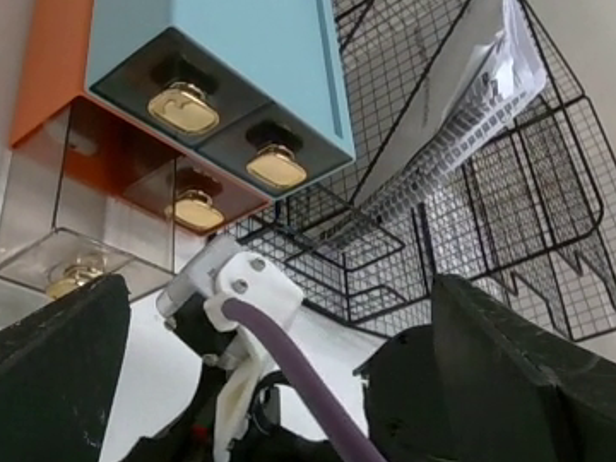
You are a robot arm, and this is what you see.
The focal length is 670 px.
**Which is nearer to us in this shot, the spot at pixel 469,435 or the spot at pixel 29,14?**
spot at pixel 469,435

**How far off is the spot at pixel 94,260 from whoever took this picture, in inches? Digits only.**
13.5

**For the spot at pixel 36,4 and the spot at pixel 423,252, which is farther from the camera?**
spot at pixel 423,252

**Estimate the camera's range to the spot at pixel 16,295. (Unit: inches) Digits only.**
14.4

**What distance separates the spot at pixel 31,28 from the camera, in inches? Digits only.**
17.3

